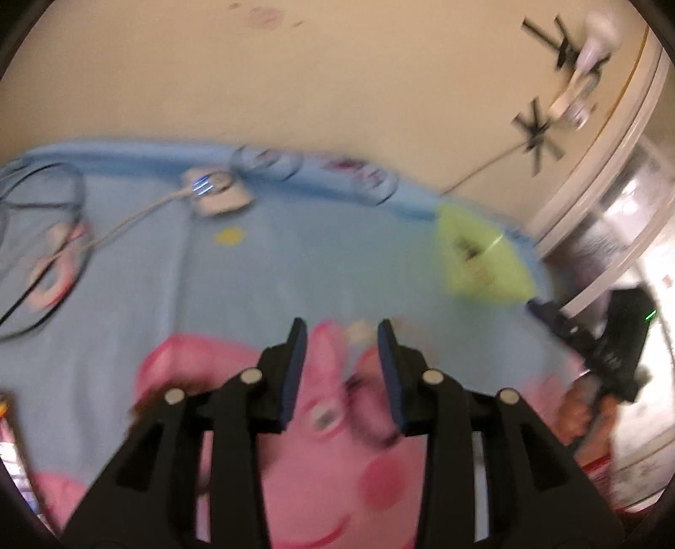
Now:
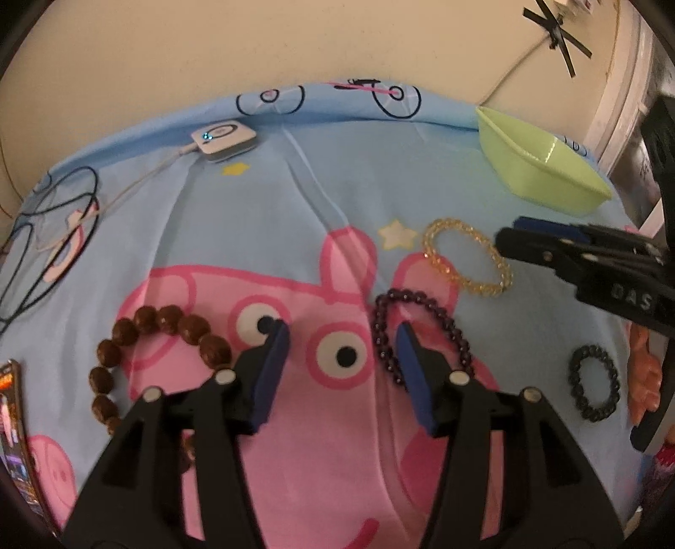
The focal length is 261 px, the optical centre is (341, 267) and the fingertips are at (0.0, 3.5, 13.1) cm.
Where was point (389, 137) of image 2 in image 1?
[361, 224]
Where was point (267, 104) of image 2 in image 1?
[263, 167]
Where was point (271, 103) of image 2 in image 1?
[267, 167]
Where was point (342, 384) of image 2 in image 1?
[323, 438]
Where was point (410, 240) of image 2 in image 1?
[369, 335]
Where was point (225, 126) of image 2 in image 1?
[221, 174]
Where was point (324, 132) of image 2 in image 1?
[311, 207]
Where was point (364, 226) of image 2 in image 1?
[339, 319]
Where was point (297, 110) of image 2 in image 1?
[289, 178]
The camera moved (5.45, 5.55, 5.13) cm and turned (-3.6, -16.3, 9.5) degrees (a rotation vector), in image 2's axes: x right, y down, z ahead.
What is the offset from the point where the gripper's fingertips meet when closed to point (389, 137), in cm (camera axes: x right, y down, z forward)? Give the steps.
Match in image 1: (361, 224)
Lens distortion: too large to triangulate
Estimated depth ≈ 26.3 cm
Right of the camera ≈ 5.4 cm
Down from the camera ≈ -14.6 cm
From the fingertips = (right, down, depth) - fingertips = (5.4, -14.6, 26.3) - (0.0, 3.5, 13.1) = (5.4, -18.1, 13.2) cm
Would closing now pinch that exact spot? no
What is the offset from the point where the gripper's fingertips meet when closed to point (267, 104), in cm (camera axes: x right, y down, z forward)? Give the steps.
Match in image 1: (263, 167)
Lens distortion: too large to triangulate
Estimated depth ≈ 24.8 cm
Right of the camera ≈ -8.5 cm
Down from the camera ≈ -18.7 cm
From the fingertips = (right, down, depth) - fingertips = (-8.5, -18.7, 24.8) - (0.0, 3.5, 13.1) = (-8.5, -22.2, 11.7) cm
Would closing now pinch that exact spot? no
